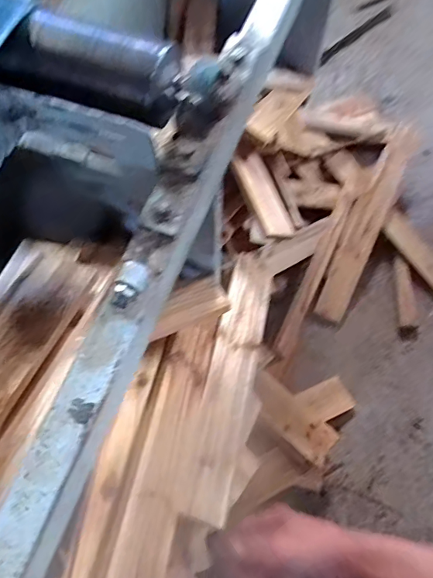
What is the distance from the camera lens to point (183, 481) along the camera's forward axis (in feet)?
2.063

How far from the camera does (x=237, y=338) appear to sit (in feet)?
2.684

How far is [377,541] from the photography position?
1.304 ft

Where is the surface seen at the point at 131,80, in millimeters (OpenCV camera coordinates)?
(-76, -187, 397)

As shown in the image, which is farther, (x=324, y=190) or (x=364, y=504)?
(x=324, y=190)

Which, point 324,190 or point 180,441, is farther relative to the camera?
point 324,190

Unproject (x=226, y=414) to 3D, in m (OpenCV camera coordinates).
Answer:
(0.016, 0.200, 0.726)

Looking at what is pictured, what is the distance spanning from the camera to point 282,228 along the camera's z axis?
85.7cm

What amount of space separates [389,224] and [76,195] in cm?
88.1

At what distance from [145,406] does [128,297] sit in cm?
31.9

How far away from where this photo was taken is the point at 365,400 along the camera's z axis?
43.92 inches

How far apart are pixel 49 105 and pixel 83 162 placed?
0.537 ft

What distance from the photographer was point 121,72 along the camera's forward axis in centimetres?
39.7

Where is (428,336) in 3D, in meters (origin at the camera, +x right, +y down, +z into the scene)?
(0.545, 0.122, 1.167)

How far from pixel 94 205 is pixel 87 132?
0.710ft

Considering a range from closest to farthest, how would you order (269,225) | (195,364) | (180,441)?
(180,441) < (195,364) < (269,225)

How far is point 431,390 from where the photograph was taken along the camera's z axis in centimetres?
113.0

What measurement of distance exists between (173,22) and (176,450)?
0.919 metres

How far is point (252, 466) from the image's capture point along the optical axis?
729mm

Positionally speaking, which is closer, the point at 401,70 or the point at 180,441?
the point at 180,441

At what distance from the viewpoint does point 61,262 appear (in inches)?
21.78

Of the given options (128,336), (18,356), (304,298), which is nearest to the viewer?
(128,336)

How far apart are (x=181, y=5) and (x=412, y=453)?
116.6 centimetres
